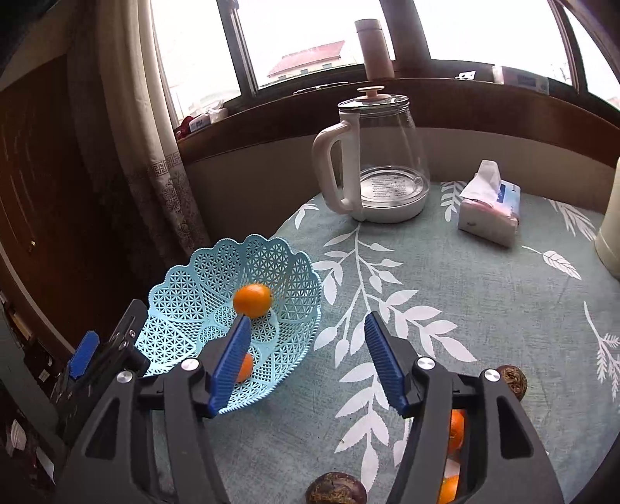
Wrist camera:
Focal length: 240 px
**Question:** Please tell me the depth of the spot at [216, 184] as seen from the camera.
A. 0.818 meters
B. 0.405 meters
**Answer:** A

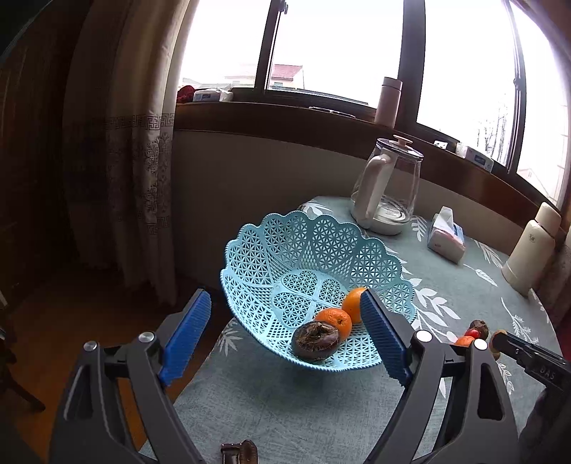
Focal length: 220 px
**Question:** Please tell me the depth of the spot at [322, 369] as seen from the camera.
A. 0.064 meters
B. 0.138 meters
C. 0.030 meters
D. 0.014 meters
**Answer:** B

